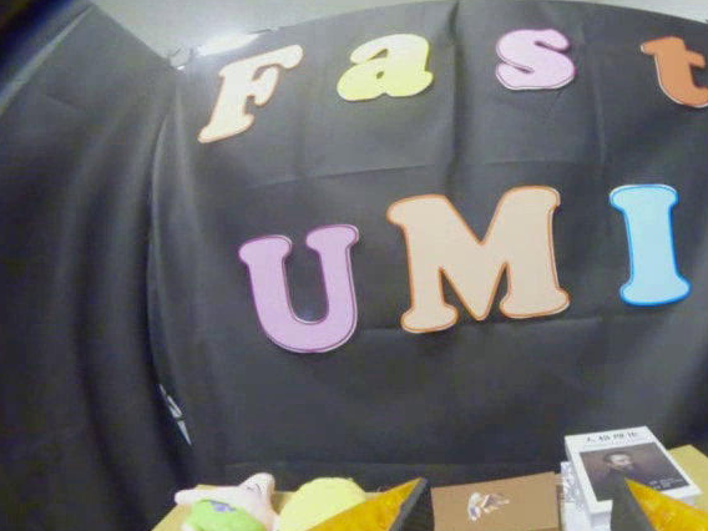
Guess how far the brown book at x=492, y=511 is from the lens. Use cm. Roughly 47.4 cm.
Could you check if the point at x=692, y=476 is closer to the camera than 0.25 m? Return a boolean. False
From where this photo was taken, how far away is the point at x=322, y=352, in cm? About 91.8 cm from the camera.
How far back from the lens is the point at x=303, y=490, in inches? It's roughly 23.5 in from the lens.
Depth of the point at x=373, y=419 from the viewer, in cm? Estimated at 87.2 cm.
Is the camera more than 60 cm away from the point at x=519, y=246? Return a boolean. True
